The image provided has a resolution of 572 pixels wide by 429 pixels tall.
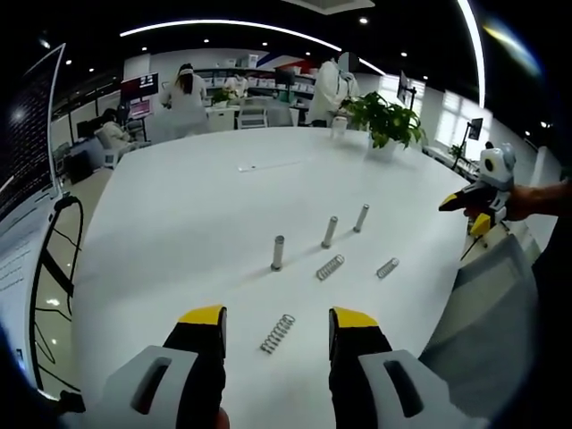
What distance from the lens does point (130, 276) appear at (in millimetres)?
214

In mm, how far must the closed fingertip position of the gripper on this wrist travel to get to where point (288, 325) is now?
103

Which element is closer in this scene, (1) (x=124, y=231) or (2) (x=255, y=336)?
(2) (x=255, y=336)

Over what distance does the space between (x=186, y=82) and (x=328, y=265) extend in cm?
246.6

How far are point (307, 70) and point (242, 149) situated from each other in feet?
19.913

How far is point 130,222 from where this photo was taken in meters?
0.308

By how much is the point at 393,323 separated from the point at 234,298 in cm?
21.7

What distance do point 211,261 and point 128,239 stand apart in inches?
7.40

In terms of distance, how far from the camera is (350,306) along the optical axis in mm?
222

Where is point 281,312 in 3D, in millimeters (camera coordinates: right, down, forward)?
(1, 108, 212)

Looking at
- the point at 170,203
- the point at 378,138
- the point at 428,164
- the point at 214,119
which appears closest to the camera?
the point at 170,203

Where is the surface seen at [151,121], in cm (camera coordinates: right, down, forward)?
(-78.2, -61.5, 81.8)

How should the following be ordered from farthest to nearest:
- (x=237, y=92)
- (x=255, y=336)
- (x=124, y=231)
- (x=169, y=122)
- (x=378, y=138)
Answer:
(x=237, y=92), (x=169, y=122), (x=378, y=138), (x=124, y=231), (x=255, y=336)

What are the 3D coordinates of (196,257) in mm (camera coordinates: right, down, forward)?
(-130, 53, 265)

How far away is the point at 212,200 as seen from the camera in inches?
15.33

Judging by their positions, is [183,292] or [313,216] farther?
[313,216]

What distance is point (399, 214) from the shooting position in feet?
1.373

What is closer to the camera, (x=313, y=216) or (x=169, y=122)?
(x=313, y=216)

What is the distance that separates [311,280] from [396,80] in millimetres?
6348

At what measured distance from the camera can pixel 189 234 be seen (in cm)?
30.2

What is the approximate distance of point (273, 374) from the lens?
0.150m

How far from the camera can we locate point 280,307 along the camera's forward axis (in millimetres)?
218

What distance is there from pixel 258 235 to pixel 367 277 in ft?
0.624

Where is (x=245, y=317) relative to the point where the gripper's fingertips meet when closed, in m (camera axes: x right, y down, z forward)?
(-0.046, 0.054, 0.087)

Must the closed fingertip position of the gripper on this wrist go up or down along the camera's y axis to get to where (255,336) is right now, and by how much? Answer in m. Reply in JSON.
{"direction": "down", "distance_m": 0.069}

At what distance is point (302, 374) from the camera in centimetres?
15.2

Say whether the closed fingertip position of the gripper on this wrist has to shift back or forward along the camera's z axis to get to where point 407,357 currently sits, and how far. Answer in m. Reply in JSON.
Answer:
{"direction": "back", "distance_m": 0.069}
